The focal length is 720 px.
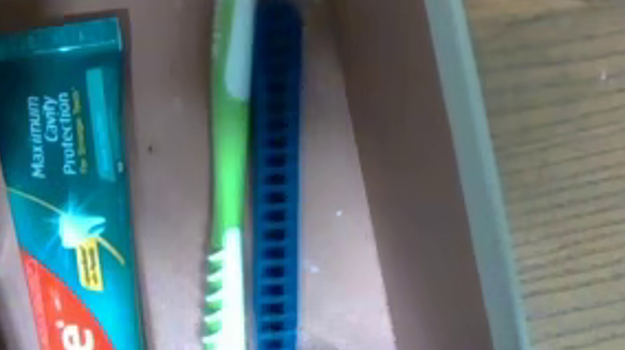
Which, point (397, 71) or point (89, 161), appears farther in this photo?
point (89, 161)

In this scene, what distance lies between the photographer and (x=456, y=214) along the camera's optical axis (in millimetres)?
108

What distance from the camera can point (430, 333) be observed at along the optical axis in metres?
0.15

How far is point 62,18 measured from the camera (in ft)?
0.59

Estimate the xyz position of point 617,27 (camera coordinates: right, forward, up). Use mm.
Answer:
(86, 196, 42)

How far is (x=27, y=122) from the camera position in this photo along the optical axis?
168 millimetres

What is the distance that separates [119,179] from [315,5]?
0.216ft

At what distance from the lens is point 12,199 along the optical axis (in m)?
0.17

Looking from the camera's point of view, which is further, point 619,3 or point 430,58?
point 619,3

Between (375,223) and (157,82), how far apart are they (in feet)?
0.21

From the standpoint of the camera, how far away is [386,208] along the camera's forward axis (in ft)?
0.55

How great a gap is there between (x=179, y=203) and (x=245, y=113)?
28mm

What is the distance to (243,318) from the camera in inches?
7.09

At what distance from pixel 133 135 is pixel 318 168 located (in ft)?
0.15

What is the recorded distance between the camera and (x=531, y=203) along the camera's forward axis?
0.19m

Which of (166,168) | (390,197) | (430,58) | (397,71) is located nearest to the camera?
(430,58)

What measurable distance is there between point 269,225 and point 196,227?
18 millimetres

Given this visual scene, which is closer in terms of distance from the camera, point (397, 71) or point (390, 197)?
point (397, 71)

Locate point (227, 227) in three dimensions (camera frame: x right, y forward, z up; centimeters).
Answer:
(-2.1, 17.9, -1.3)

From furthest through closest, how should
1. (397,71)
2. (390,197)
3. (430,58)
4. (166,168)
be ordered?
(166,168) → (390,197) → (397,71) → (430,58)

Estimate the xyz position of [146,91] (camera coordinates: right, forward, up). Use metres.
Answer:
(-0.041, 0.181, 0.021)

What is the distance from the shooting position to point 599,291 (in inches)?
7.66
